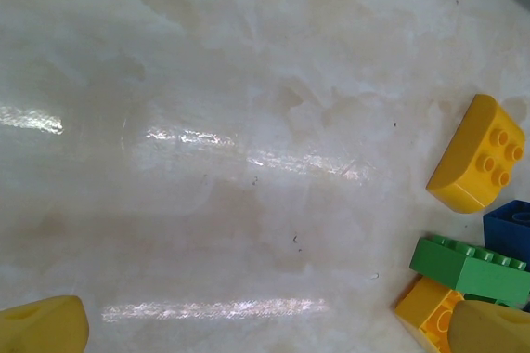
Query: If you spun the picture half a turn, which of the yellow brick at (486, 146) or the blue brick at (525, 231) would sit higher in the frame?
Result: the blue brick
Query: If the centre marker had to be moved to sit on the green brick at (471, 269), should the marker go right or left?
Result: right
